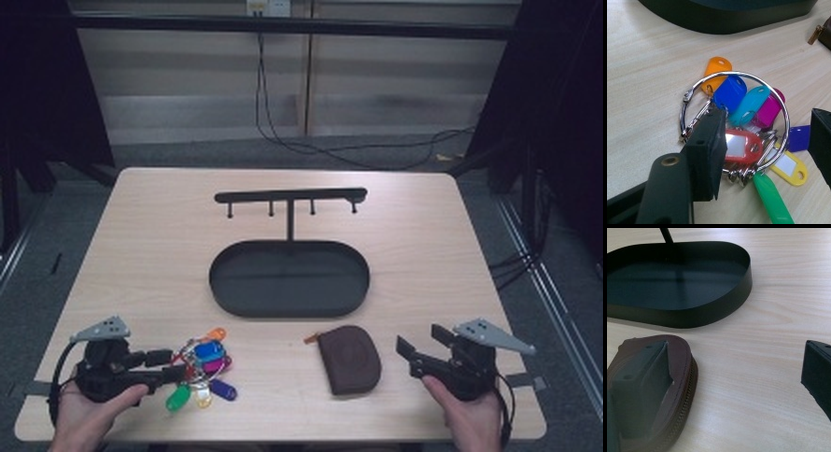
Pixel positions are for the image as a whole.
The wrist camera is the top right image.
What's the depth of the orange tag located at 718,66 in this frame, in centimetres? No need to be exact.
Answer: About 18 centimetres from the camera.
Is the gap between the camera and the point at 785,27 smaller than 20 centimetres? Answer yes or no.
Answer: No.
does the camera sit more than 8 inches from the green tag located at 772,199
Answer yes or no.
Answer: No.
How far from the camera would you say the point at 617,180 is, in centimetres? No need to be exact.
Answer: 12 centimetres, roughly.
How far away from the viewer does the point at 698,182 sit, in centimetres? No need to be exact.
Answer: Around 7 centimetres.
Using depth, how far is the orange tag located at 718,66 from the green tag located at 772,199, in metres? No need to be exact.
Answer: About 0.12 metres.
